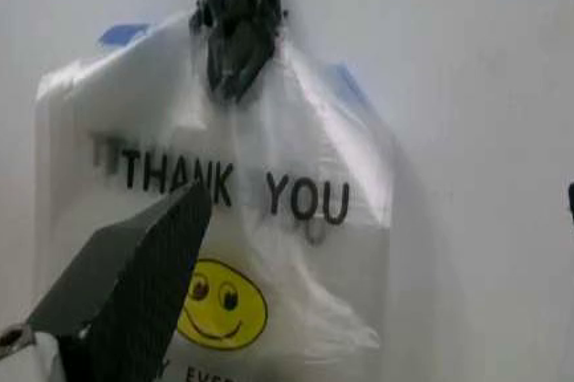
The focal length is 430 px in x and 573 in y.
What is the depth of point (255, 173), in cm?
41.8
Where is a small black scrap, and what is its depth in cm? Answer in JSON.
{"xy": [239, 8], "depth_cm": 40.1}
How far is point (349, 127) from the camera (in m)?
0.404
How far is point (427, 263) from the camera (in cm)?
45.5
